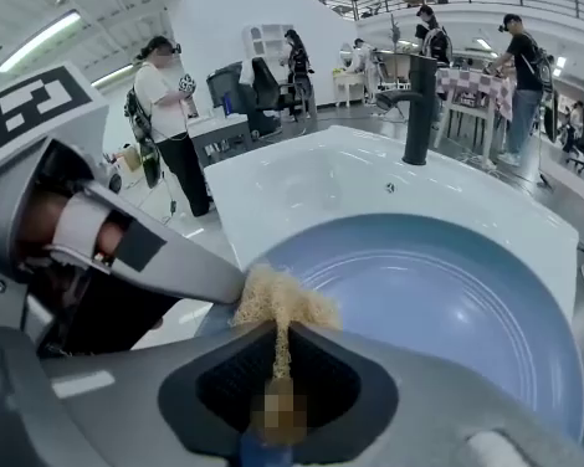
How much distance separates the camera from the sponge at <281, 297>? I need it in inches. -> 4.5
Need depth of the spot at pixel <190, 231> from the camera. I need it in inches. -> 60.5
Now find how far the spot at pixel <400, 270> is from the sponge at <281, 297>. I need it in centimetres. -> 10.0
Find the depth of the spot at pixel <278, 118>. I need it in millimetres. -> 2358
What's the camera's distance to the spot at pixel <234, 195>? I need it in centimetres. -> 29.9
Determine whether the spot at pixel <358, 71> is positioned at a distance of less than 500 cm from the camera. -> yes
